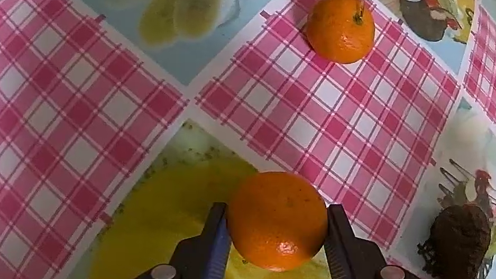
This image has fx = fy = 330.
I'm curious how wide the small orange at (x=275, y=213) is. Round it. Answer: Roughly 3 cm.
